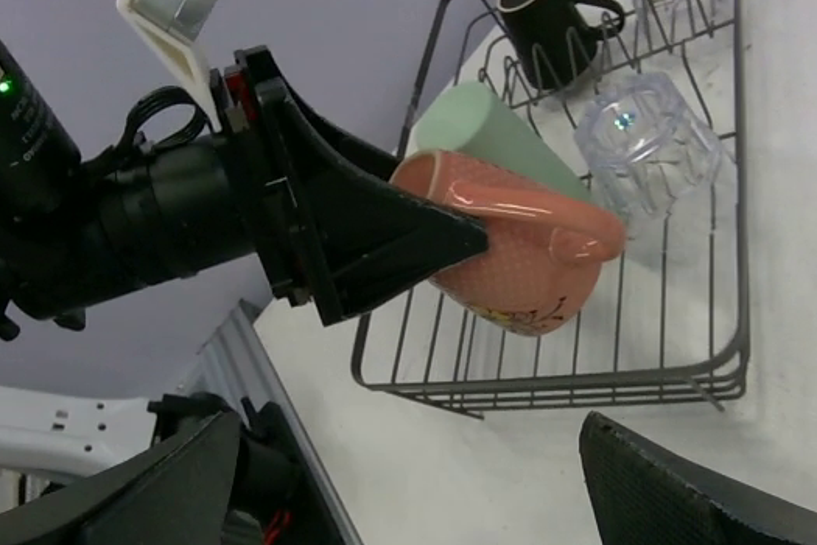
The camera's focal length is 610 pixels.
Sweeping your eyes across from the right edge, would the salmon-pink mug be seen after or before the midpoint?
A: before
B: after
A
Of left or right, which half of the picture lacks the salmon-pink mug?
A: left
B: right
A
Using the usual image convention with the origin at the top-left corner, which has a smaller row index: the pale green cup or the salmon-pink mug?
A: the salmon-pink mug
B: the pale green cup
B
